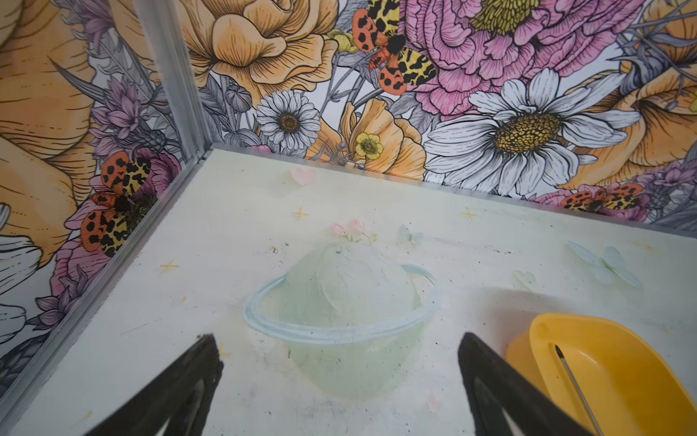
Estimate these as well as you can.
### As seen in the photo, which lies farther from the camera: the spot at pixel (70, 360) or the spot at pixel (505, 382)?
spot at pixel (70, 360)

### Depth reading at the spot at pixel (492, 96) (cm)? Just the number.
42.2

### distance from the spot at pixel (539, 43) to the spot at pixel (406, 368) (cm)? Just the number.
47.4

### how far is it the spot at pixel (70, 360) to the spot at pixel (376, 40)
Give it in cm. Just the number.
54.3

